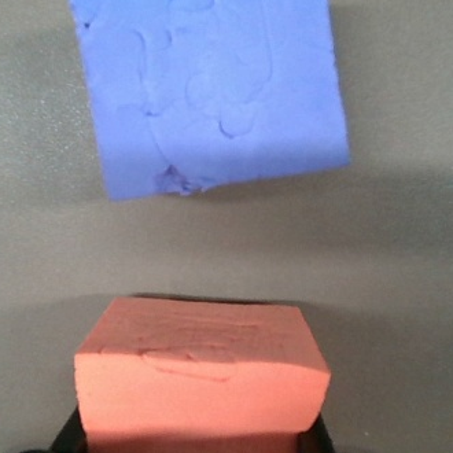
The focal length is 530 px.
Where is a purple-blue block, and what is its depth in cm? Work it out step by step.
Position in the image: (203, 32)
Opposite edges: (88, 82), (331, 43)
Size in the image = √((331 - 88)² + (82 - 43)²) = 246 px
Physical size ≈ 6.0 cm
Depth = focal length × physical size / size in the image = 530 × 6.0 / 246 = 12.9 cm
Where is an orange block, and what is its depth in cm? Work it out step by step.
Position in the image: (199, 391)
Opposite edges: (85, 428), (305, 428)
Size in the image = 305 - 85 = 220 px
Physical size ≈ 5.4 cm
Depth = focal length × physical size / size in the image = 530 × 5.4 / 220 = 13.0 cm
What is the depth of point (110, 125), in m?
0.13
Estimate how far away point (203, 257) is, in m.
0.19
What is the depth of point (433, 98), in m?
0.19
